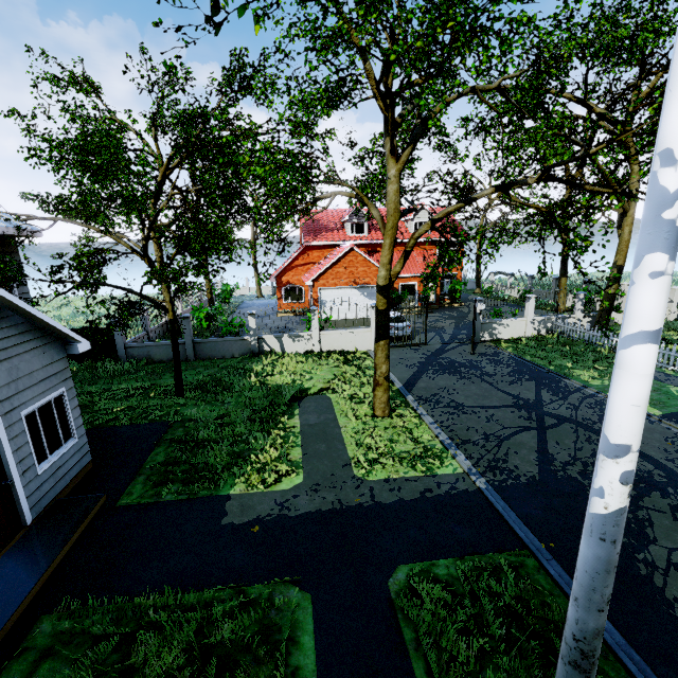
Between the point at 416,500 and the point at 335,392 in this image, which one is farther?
the point at 335,392

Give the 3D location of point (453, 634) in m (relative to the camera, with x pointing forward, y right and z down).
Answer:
(4.81, 1.63, 4.19)

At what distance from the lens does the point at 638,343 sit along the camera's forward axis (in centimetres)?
269

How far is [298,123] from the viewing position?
22.6 m

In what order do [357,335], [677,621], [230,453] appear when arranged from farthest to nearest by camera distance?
[357,335], [230,453], [677,621]

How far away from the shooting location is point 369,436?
32.9 ft

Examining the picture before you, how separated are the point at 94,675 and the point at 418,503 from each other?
5762 mm

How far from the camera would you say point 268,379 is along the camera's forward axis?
1422 centimetres

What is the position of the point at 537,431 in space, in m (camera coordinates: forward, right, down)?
(10.16, 5.95, 2.78)

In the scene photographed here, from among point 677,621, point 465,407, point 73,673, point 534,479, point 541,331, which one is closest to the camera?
point 73,673

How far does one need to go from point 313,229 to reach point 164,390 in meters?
22.1

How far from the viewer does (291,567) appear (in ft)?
19.3

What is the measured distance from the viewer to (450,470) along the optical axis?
8.52 meters

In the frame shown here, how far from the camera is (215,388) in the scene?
44.5ft

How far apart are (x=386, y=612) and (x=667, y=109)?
654 centimetres

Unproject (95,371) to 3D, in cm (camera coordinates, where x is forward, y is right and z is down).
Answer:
(1586, -1137, 151)

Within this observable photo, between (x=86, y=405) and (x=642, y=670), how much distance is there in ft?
51.2

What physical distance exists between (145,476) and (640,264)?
9911mm

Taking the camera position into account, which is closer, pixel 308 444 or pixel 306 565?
pixel 306 565

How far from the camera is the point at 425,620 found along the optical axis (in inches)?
188

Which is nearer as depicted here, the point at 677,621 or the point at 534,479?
the point at 677,621

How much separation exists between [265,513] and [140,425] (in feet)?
20.2

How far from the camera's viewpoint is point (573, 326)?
20.9 metres
